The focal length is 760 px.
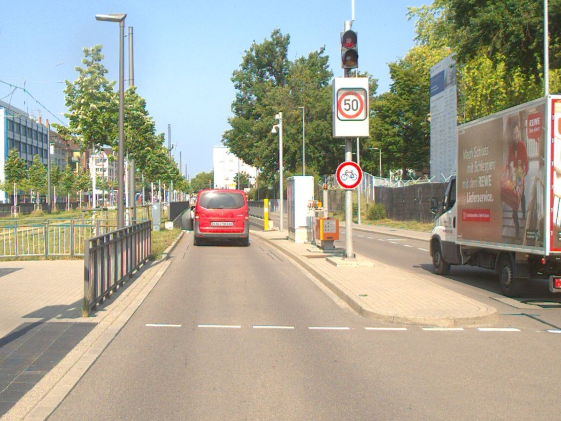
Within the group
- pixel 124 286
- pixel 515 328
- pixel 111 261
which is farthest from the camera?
pixel 124 286

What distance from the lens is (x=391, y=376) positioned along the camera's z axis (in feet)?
22.2

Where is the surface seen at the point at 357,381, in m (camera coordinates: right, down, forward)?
(0.65, 1.38, 6.54)

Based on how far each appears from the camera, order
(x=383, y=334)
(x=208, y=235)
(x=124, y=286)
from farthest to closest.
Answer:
(x=208, y=235) → (x=124, y=286) → (x=383, y=334)

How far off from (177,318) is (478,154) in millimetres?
7127

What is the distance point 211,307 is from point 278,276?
4.77 meters

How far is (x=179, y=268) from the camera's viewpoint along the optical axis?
16.6 m

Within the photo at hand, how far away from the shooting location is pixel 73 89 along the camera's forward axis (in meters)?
21.5

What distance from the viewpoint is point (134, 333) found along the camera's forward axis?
27.9 ft

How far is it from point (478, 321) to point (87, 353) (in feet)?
16.3

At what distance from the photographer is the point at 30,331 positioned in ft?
27.8

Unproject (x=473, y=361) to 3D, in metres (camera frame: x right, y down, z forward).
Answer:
(1.85, 1.37, 7.44)

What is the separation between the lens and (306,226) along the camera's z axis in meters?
25.6

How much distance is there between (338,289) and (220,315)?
11.0 ft

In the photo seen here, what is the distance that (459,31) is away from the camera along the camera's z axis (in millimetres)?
35693

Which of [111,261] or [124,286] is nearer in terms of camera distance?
[111,261]

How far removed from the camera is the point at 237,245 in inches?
1005

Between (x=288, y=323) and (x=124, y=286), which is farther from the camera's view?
(x=124, y=286)

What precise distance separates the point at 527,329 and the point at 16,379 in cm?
607

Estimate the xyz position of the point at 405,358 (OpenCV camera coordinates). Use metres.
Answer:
(1.19, 1.35, 7.36)

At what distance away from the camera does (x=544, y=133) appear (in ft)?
37.4

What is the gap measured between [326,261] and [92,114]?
8.00 meters

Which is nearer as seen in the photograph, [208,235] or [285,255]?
[285,255]
